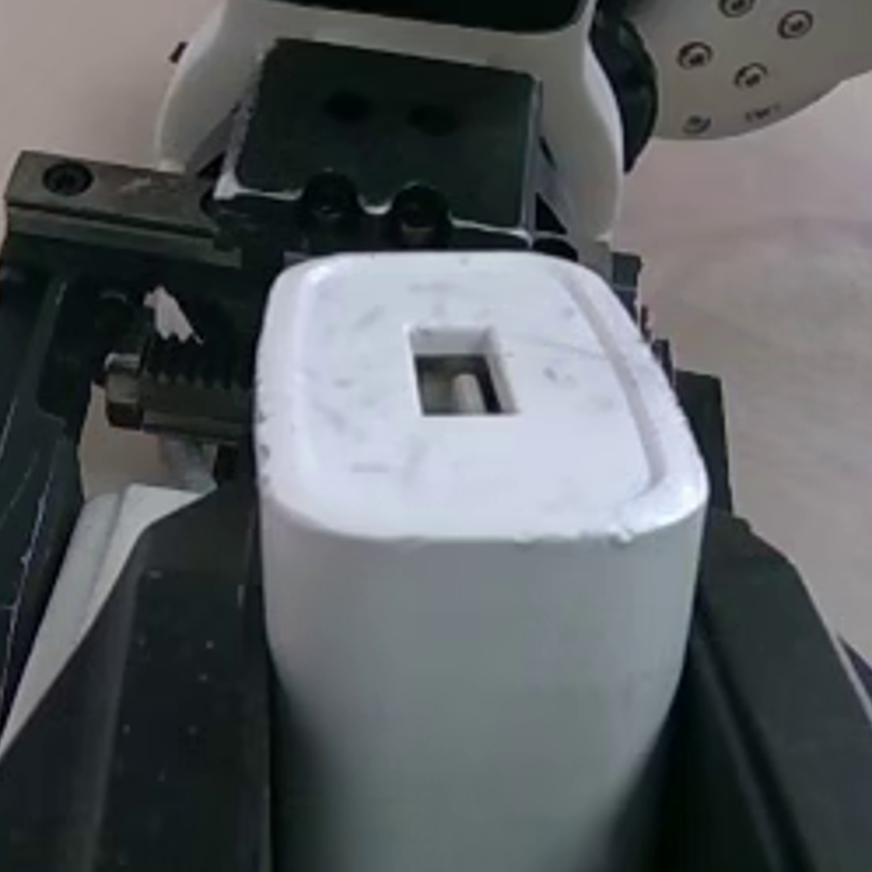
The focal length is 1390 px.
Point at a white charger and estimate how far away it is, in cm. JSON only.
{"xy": [485, 695], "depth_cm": 6.7}
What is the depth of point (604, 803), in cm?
7.0
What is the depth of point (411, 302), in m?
0.084
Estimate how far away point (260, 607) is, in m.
0.076
